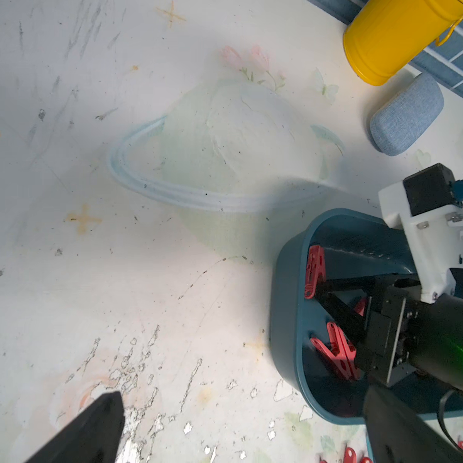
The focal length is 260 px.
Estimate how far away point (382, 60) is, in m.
0.341
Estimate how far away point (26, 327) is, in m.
0.186
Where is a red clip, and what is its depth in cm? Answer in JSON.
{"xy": [317, 267], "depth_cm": 27.0}
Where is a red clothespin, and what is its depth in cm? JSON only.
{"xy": [342, 352], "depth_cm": 27.1}
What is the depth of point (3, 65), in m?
0.204
